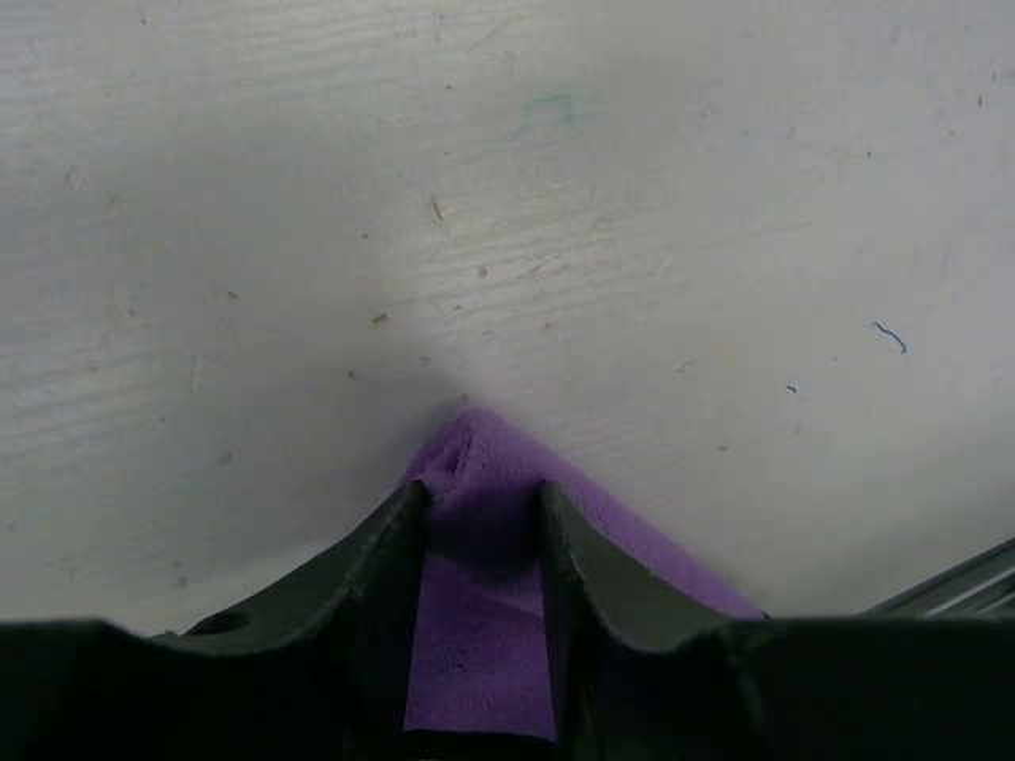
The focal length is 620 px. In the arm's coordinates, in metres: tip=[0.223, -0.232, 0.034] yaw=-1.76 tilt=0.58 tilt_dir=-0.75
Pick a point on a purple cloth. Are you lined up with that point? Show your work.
Purple cloth: at (478, 677)
Going straight down, the gripper lands at: (479, 480)
Offset right in the image ≈ -0.003 m
Offset up in the image ≈ -0.061 m
Image right, in the arm's axes = (cos(yaw), sin(yaw)) = (cos(-1.76), sin(-1.76)) = (-0.188, -0.982)
Image up, in the arm's axes = (-sin(yaw), cos(yaw)) = (0.982, -0.188)
Move = offset right · image right + offset up · image up = -0.003 · (-0.188, -0.982) + (-0.061) · (0.982, -0.188) = (-0.059, 0.014) m
Target = tip + move = (0.223, -0.232) + (-0.059, 0.014) = (0.164, -0.218) m
Length of the move = √((-0.059)² + 0.014²) = 0.061 m
Lined up (within 0.02 m)? 0.061 ≥ 0.02, so no
